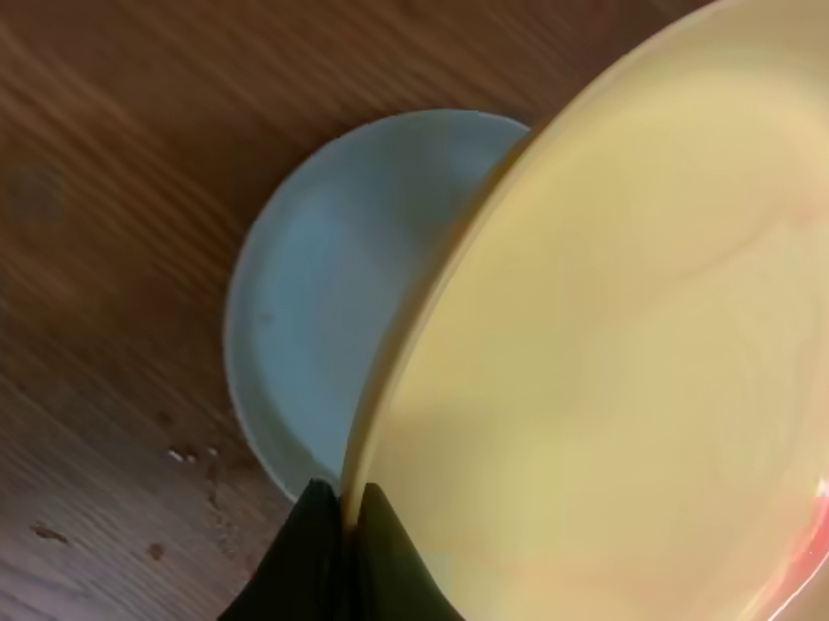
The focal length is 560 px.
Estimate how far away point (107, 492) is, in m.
0.230
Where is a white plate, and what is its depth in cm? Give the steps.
Location: (304, 295)
Edges: (248, 442), (427, 111)
Size in pixels = √((427 - 248)² + (442 - 111)²) = 376 px
Real size ≈ 15.3 cm
Depth = focal length · real size / size in pixels = 560 · 15.3 / 376 = 22.8 cm
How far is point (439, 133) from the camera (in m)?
0.233
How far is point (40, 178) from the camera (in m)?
0.225
